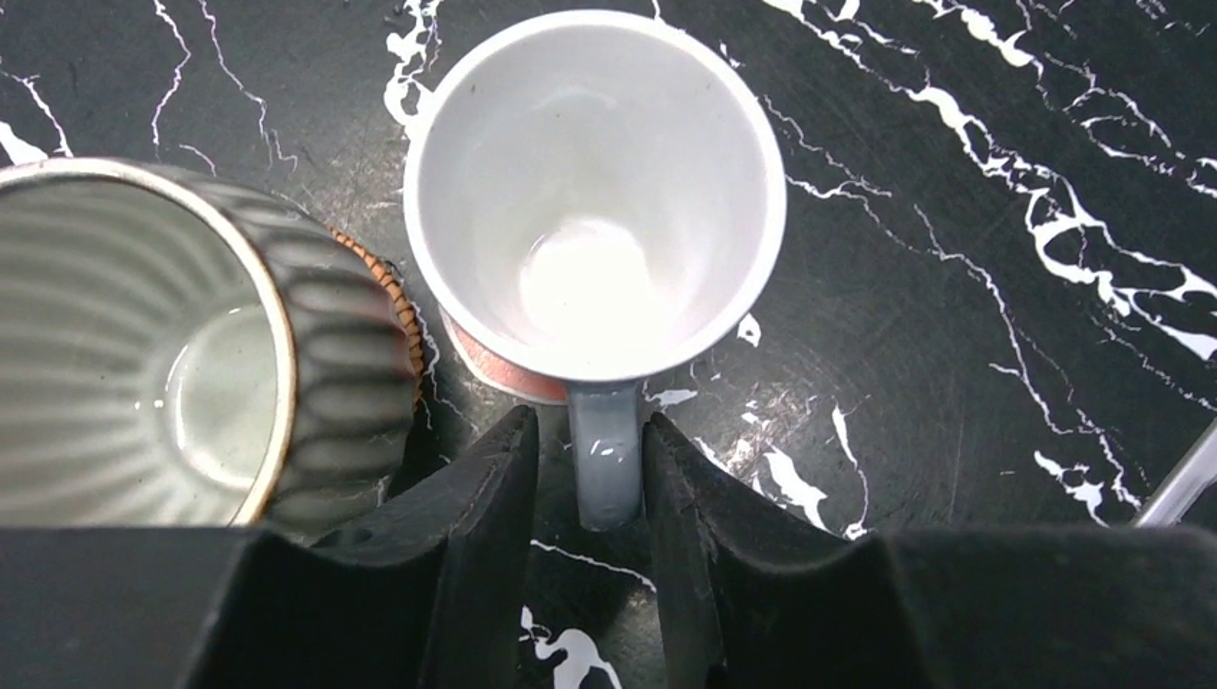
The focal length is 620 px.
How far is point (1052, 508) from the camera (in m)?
0.200
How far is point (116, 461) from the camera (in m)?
0.165
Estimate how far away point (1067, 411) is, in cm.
20.4
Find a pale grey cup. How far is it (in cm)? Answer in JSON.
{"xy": [208, 381], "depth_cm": 18.0}
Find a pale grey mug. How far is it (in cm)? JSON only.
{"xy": [593, 187], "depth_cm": 14.9}
